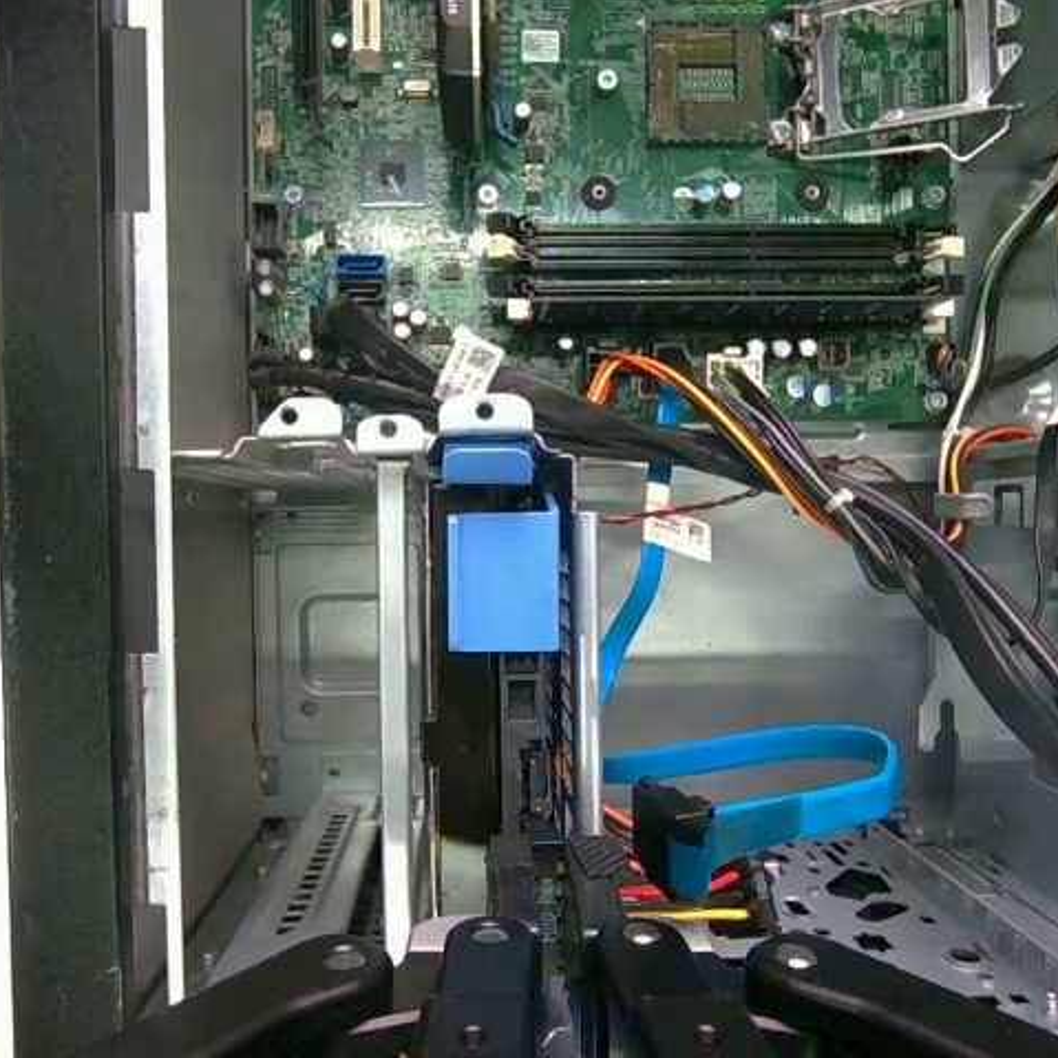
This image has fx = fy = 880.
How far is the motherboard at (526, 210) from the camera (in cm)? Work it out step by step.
Physical size ≈ 24.6 cm
Edge pixels: (250, 210), (948, 210)
Size in the image = 948 - 250 = 698 px
Distance from the camera = focal length × physical size / size in the image = 880 × 24.6 / 698 = 31.0 cm
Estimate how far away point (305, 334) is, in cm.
30.1
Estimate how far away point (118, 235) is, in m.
0.150
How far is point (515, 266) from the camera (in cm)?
29.9
